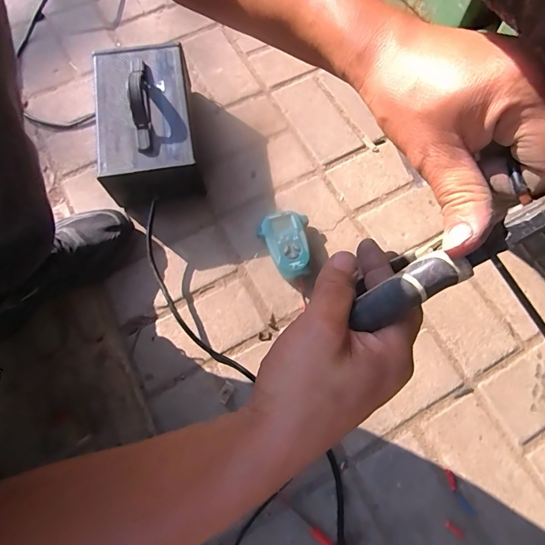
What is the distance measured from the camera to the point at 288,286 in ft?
1.856

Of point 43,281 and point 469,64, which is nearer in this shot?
point 469,64

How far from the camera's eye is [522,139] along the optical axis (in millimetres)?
158

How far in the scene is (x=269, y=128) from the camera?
2.211 feet

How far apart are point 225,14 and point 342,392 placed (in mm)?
274

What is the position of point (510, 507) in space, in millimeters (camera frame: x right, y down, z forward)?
(295, 292, 465)

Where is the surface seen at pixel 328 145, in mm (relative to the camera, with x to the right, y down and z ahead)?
(99, -224, 657)

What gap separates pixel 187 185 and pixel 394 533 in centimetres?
54.4

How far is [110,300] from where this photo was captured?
57.7 centimetres

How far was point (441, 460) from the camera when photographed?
1.585 ft

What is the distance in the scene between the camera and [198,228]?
611 millimetres

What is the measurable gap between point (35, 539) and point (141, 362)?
0.342 meters

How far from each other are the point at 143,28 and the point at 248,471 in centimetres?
87.0

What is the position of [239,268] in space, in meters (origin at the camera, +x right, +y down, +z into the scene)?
(-0.050, -0.006, 0.585)

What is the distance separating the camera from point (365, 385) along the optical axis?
0.599 feet

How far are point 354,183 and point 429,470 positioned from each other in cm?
43.0

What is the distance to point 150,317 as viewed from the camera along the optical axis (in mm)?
565

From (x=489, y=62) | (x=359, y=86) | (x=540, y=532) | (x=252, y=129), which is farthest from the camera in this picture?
(x=252, y=129)

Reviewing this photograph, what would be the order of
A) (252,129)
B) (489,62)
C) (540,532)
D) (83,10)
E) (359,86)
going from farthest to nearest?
(83,10) > (252,129) > (540,532) > (359,86) > (489,62)

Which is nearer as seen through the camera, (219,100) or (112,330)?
(112,330)

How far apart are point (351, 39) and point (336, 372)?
6.82 inches

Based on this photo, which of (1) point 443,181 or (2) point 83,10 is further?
(2) point 83,10

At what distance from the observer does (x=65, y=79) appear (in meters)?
0.725
